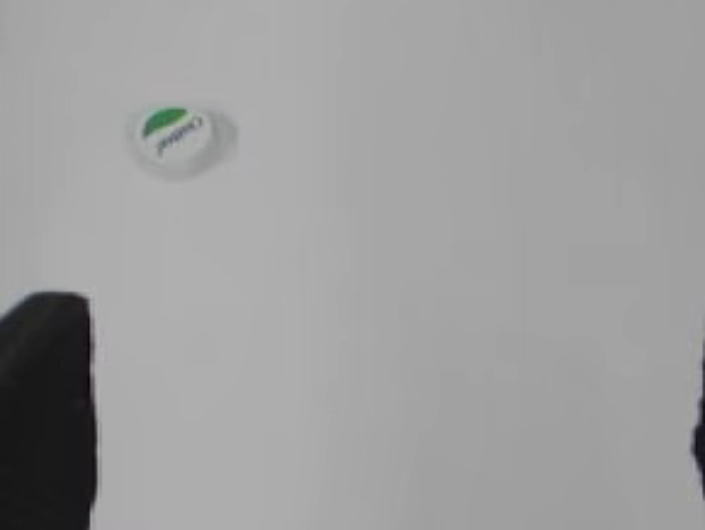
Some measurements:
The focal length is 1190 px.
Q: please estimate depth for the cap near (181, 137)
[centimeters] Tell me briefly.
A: In camera coordinates, the cap near (181, 137) has a depth of 47.2 cm.
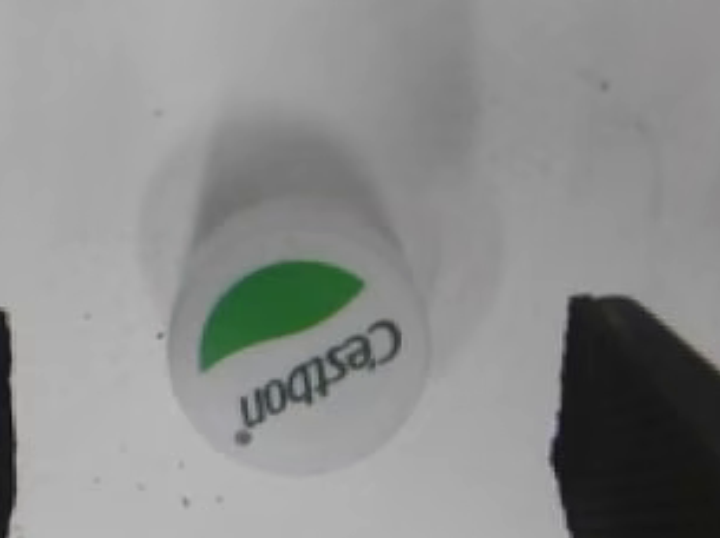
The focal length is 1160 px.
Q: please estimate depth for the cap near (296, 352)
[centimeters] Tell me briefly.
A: In camera coordinates, the cap near (296, 352) has a depth of 13.2 cm.
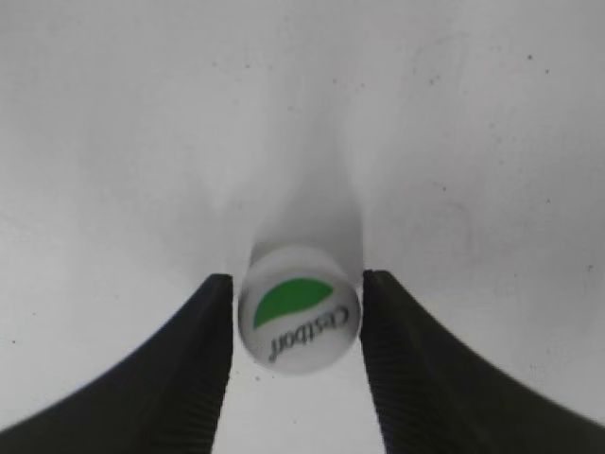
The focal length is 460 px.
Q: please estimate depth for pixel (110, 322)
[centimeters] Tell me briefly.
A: In camera coordinates, pixel (110, 322) has a depth of 12.3 cm.
